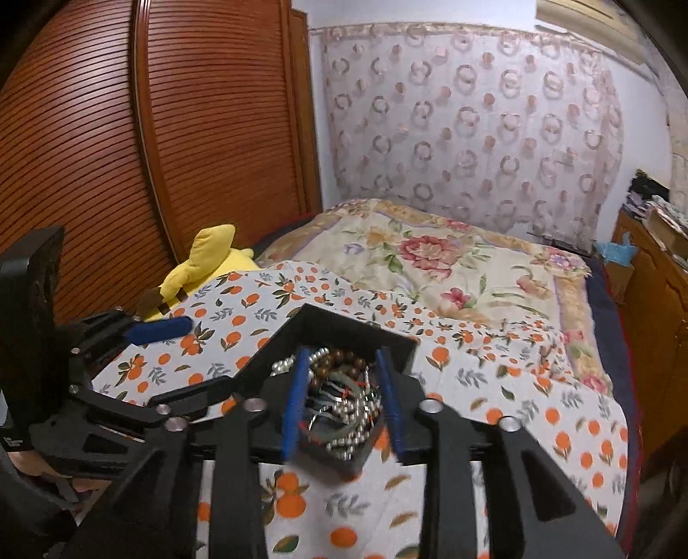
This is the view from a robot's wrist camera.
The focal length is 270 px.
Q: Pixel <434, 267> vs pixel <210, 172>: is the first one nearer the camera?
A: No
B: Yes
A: A
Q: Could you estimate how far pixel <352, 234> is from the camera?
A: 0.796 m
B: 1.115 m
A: B
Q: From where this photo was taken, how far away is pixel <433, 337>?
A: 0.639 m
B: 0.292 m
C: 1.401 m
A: A
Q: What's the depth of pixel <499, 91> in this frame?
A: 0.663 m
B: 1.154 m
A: B
